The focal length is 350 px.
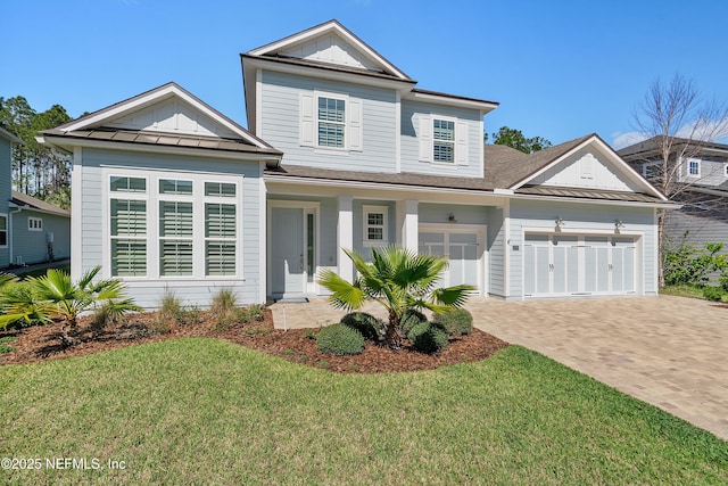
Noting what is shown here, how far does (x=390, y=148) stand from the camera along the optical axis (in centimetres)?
1191

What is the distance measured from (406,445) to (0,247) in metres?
23.2

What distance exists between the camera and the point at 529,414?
405 cm

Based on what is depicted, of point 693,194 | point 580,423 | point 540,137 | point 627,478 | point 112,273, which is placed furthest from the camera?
point 540,137

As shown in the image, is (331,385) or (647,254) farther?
(647,254)

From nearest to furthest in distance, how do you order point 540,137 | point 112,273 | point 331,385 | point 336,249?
point 331,385 < point 112,273 < point 336,249 < point 540,137

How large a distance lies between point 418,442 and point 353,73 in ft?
35.2

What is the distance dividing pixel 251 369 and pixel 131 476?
210cm

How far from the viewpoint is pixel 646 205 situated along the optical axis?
12.8m

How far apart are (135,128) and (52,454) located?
801cm

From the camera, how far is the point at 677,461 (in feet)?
10.8

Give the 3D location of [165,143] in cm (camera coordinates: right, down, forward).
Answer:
(-474, -236, 833)

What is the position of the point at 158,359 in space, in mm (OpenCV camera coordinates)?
(-3136, 1772, 5324)

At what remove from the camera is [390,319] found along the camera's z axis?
6020 millimetres

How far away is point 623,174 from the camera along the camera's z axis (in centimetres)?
1329

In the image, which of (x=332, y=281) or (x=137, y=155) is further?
(x=137, y=155)

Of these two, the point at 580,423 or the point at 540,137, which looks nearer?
the point at 580,423

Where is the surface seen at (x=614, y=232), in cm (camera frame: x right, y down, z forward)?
(943, -38, 1311)

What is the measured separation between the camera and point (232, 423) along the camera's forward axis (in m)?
3.74

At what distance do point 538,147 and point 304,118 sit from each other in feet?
117

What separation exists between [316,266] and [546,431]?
8.46 meters

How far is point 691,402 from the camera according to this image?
4.46m

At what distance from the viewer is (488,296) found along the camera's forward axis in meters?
12.8
